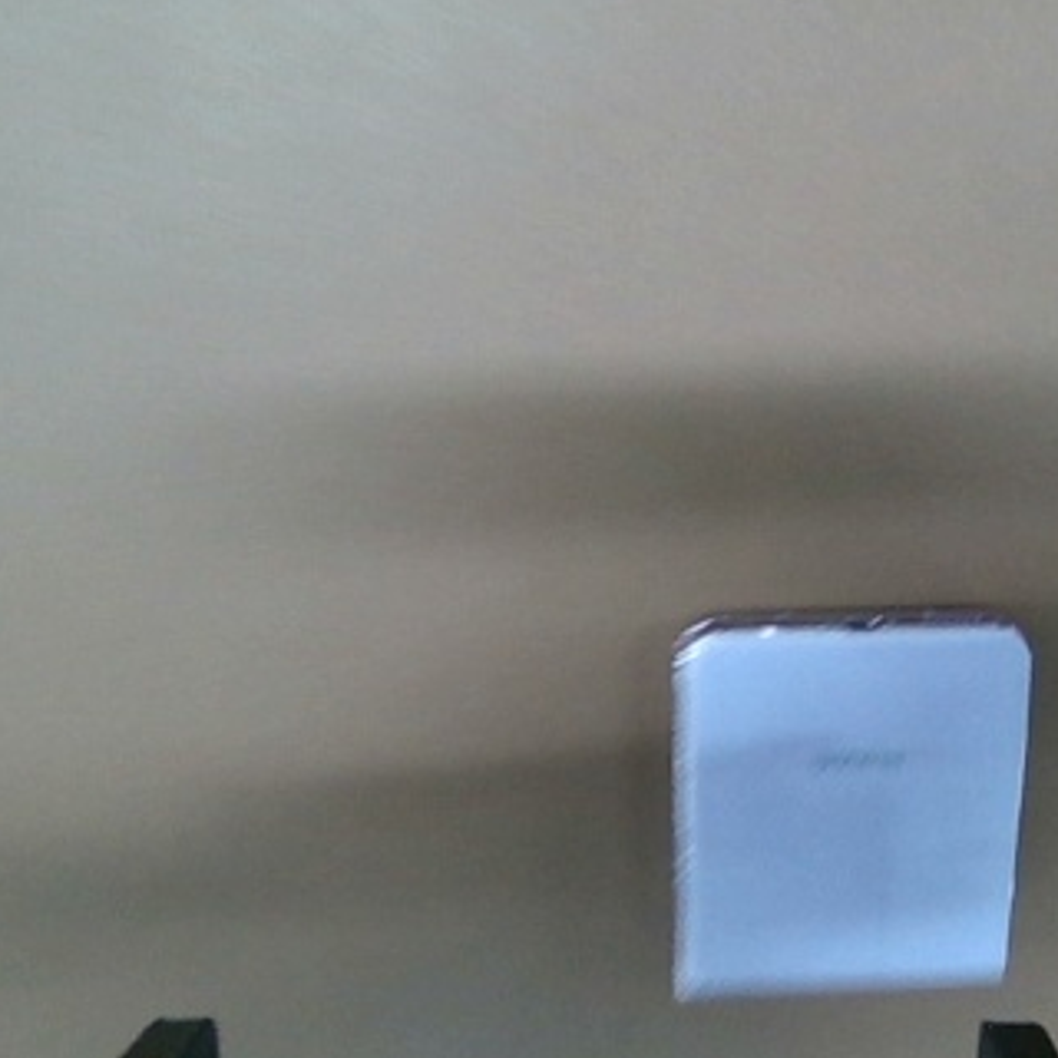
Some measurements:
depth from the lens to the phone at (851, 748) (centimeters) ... 26.1
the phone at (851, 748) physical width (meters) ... 0.072
